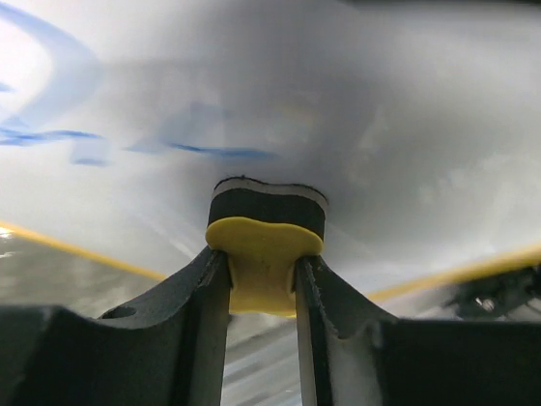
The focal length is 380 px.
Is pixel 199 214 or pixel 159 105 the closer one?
pixel 159 105

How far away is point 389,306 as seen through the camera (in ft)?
0.985

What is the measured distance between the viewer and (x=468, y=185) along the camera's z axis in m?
0.121

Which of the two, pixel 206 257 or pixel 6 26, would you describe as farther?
pixel 206 257

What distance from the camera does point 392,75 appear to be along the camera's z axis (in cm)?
9.4

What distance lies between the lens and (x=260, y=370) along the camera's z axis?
10.91 inches

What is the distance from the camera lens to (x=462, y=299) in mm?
325

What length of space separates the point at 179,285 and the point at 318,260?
0.042 meters

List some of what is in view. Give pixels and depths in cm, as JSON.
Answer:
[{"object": "yellow bone-shaped eraser", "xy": [262, 260], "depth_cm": 12.6}]

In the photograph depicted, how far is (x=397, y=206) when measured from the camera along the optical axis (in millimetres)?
132

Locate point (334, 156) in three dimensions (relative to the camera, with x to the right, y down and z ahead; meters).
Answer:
(0.020, -0.015, 0.117)

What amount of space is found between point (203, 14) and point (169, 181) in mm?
67

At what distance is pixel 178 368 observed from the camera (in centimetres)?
6.6

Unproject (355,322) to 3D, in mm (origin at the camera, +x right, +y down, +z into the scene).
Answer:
(16, 22, 71)

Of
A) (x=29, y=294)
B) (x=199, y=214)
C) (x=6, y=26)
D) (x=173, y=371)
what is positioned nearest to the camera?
(x=173, y=371)

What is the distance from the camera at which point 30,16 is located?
0.267 feet

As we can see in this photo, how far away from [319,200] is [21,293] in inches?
6.96

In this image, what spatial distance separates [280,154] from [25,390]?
0.306 ft
